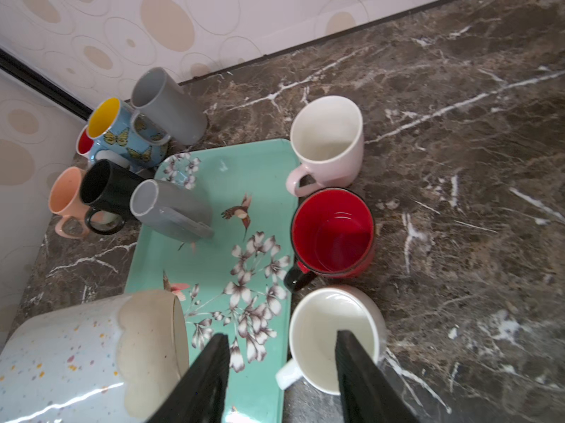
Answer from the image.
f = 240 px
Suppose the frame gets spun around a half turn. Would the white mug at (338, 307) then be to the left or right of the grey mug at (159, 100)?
left
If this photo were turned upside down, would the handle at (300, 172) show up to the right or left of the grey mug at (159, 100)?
left
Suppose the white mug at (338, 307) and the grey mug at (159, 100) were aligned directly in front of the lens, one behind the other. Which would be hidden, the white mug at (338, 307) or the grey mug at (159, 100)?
the grey mug
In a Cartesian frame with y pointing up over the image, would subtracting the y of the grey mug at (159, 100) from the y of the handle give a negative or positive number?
negative
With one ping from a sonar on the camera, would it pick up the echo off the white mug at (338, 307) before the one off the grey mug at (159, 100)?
yes
